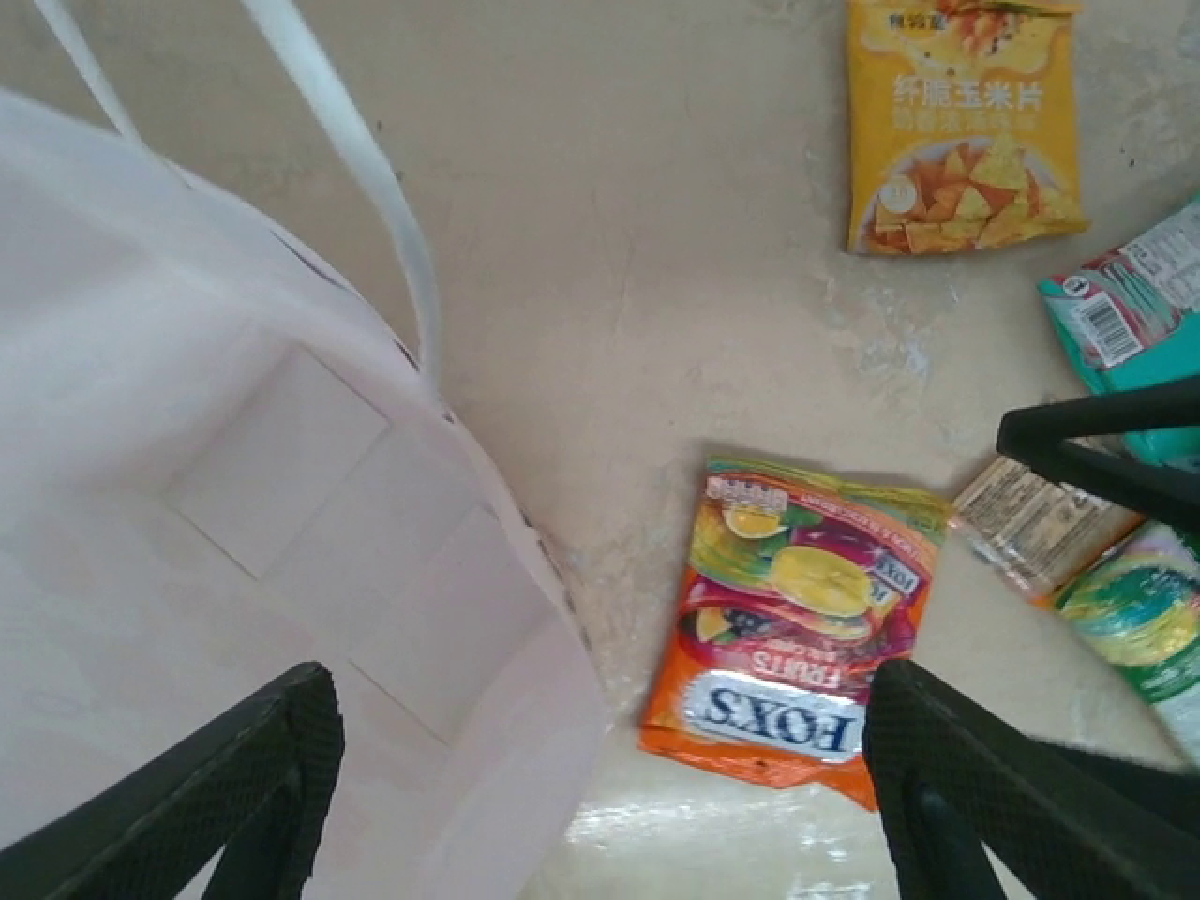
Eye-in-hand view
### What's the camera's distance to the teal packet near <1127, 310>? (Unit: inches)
About 14.7in.

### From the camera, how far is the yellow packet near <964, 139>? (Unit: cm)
About 39.8cm.

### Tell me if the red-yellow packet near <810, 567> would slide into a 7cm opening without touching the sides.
No.

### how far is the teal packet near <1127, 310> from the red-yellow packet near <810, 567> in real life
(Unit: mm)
About 212mm.

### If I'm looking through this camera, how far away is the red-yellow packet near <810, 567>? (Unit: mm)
About 367mm.

